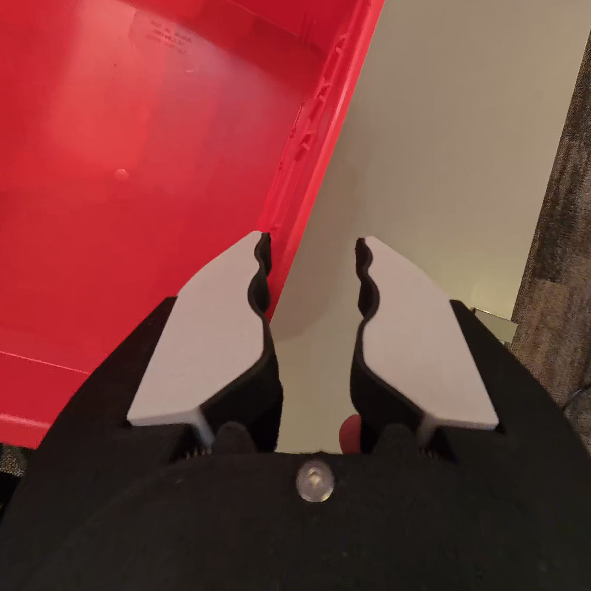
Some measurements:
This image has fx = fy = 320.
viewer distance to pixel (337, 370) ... 25.2 centimeters
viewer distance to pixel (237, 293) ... 9.4 centimeters
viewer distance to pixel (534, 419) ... 6.2 centimeters
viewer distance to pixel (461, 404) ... 6.5 centimeters
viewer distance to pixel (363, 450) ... 24.4 centimeters
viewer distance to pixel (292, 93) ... 20.1 centimeters
